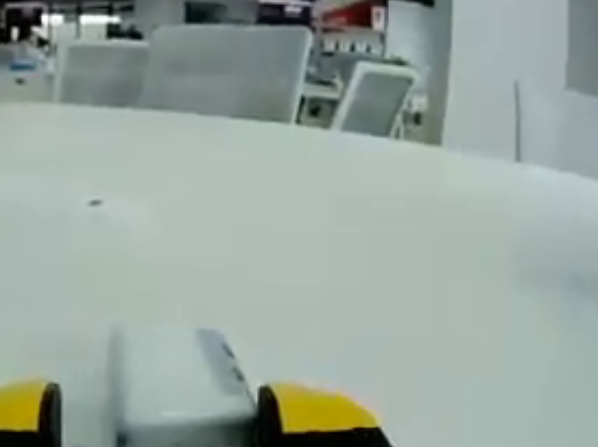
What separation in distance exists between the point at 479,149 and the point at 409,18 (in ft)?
8.583

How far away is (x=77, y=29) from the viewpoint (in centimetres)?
409.6

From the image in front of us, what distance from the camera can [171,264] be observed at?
24.9cm

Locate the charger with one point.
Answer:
[182, 391]

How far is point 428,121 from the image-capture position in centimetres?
276.9

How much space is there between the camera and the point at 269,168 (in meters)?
0.495

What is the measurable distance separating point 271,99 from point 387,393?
87.5 cm

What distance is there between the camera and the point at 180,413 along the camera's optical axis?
10.0cm

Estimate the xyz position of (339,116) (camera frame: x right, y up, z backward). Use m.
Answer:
(0.146, 0.355, -1.542)

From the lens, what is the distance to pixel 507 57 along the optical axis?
220.1 cm

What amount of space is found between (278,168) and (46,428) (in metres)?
0.436

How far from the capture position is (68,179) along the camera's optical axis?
1.226 ft

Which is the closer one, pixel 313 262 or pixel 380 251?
pixel 313 262

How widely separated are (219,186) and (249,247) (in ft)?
0.440

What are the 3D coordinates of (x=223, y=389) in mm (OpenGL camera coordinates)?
(-17, -42, -111)

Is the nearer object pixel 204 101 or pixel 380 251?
pixel 380 251

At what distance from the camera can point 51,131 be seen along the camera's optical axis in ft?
1.919

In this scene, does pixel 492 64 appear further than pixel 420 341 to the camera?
Yes
